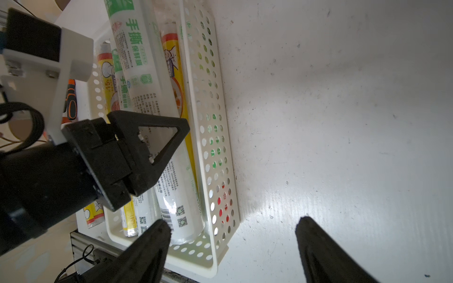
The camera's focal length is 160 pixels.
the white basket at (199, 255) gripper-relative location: left 3.9 centimetres / down 13.3 centimetres / forward 6.0 centimetres
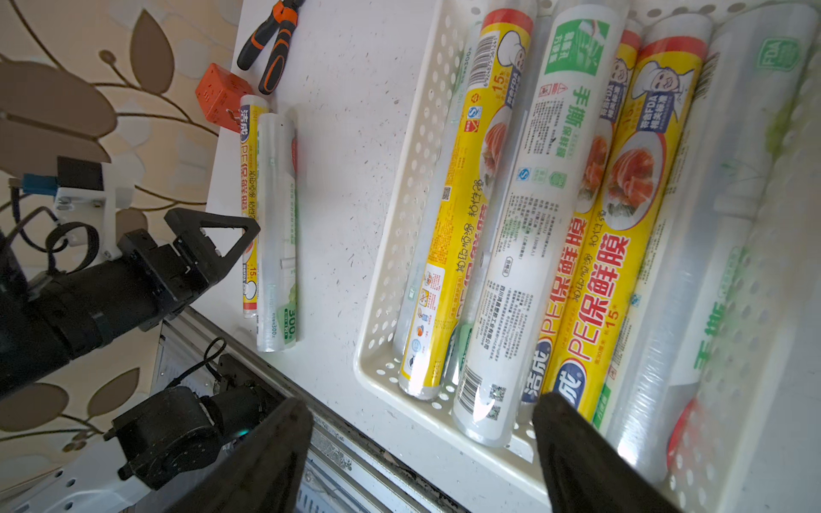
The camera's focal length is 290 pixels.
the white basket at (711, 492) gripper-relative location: right 16.7 centimetres / down 9.7 centimetres / forward 2.7 centimetres
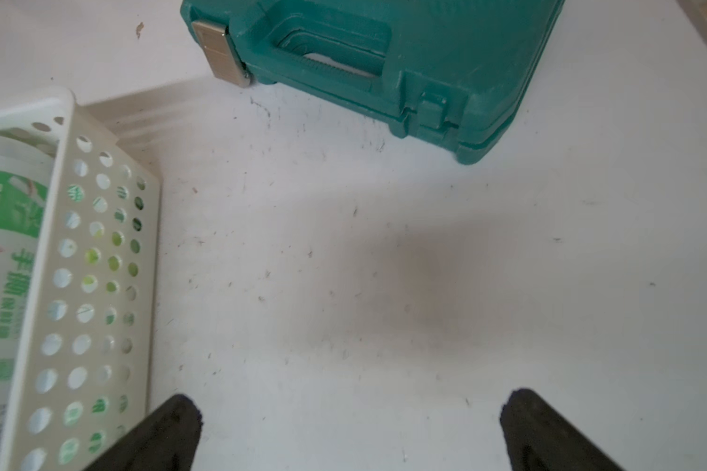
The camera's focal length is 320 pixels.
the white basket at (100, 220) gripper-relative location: left 13.8 centimetres / up 1.5 centimetres / forward 10.1 centimetres
